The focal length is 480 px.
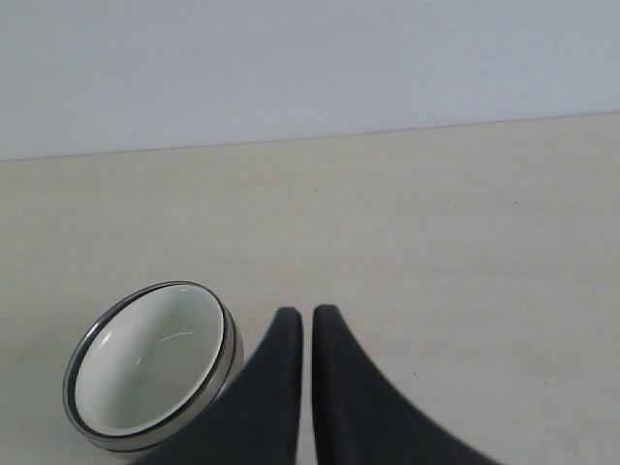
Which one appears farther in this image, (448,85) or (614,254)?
(448,85)

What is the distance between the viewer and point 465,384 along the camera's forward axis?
38.0cm

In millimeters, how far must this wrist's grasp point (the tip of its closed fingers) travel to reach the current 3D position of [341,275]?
377

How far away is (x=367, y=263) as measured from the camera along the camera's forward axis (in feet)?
1.630

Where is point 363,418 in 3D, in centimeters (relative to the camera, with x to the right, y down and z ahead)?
(0.8, 3.0, 7.0)

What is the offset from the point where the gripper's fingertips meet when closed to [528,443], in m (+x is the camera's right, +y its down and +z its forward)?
(0.155, 0.129, 0.218)

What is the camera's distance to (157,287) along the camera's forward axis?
42.5 centimetres

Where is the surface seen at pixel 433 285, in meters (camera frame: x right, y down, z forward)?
(0.119, 0.068, 0.456)

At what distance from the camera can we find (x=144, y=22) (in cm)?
61.9

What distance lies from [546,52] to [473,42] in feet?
0.265

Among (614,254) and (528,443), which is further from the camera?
(614,254)

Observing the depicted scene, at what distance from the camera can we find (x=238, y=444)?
0.063 metres

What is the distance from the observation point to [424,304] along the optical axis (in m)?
0.443

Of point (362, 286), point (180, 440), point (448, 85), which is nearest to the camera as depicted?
point (180, 440)

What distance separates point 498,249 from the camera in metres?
0.467

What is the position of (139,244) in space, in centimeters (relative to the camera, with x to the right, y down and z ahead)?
(-21.7, 3.9, 61.8)

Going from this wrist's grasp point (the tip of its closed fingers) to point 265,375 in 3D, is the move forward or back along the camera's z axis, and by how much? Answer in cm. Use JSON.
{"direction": "back", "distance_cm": 3.7}

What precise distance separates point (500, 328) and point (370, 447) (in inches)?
15.08

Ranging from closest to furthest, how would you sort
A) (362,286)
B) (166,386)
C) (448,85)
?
(166,386)
(362,286)
(448,85)

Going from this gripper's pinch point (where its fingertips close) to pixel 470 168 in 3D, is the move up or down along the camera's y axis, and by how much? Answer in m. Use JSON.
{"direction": "up", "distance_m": 0.087}

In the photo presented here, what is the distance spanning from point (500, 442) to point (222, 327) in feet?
0.715

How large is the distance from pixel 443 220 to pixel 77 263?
0.461 m

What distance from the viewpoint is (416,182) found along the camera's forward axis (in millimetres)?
569

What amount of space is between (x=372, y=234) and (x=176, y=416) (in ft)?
0.914

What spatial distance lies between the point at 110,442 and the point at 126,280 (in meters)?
0.267

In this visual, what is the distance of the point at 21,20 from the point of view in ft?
2.160
